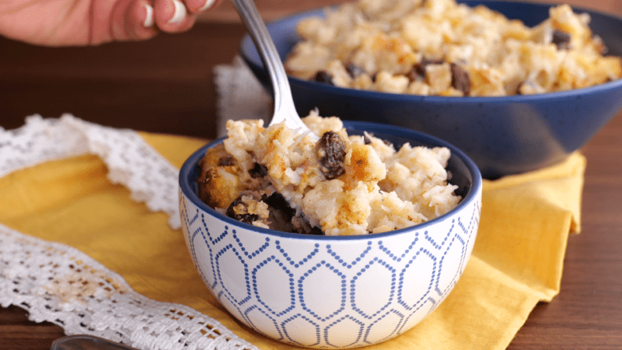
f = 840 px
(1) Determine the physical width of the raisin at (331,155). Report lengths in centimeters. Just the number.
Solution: 1.0
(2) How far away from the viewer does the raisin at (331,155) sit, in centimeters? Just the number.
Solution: 29.7
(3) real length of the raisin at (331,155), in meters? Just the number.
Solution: 0.017
